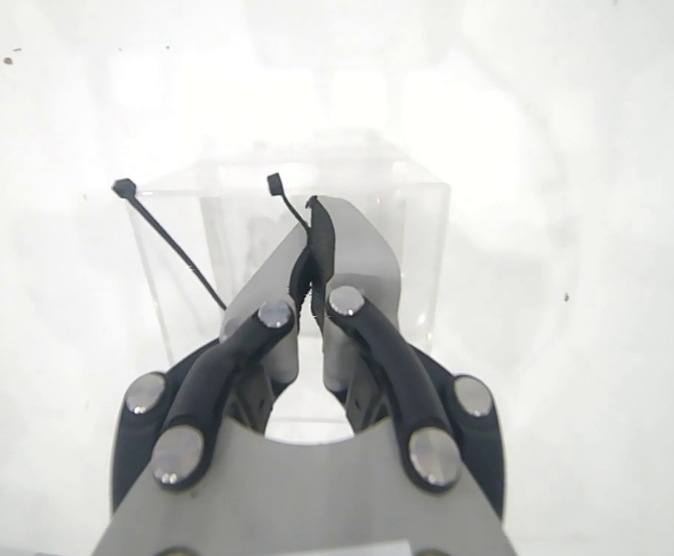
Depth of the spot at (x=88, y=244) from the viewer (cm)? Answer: Approximately 14.0 centimetres
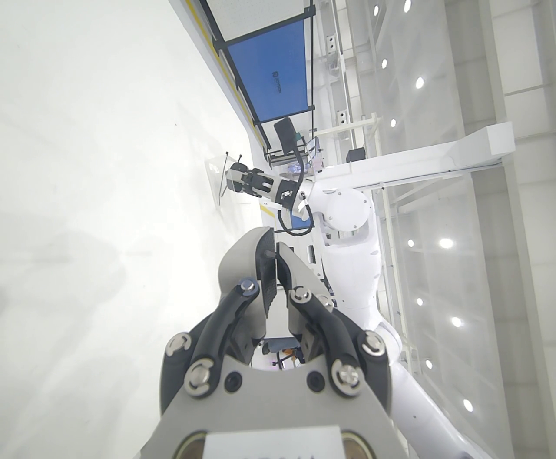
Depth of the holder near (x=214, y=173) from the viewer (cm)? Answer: Approximately 39.6 centimetres
